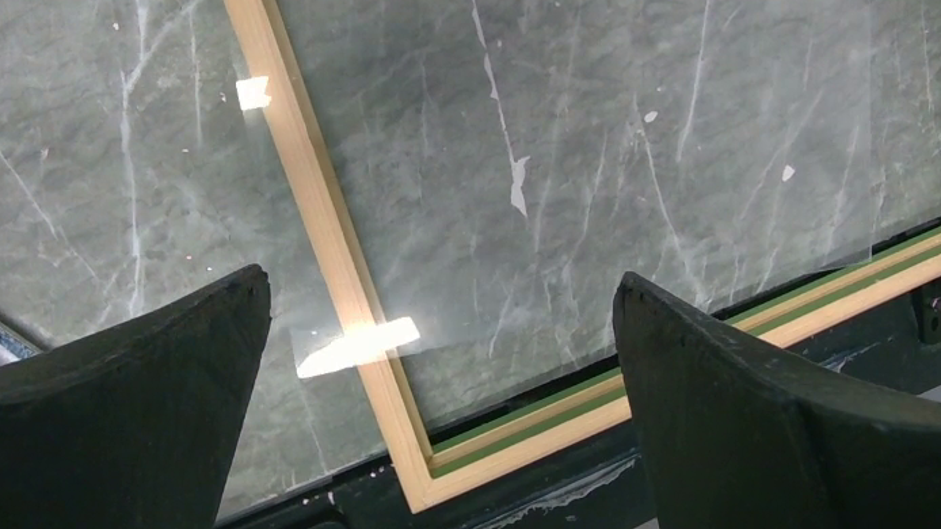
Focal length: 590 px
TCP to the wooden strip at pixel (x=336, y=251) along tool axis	75 millimetres
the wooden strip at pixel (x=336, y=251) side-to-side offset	54 millimetres left
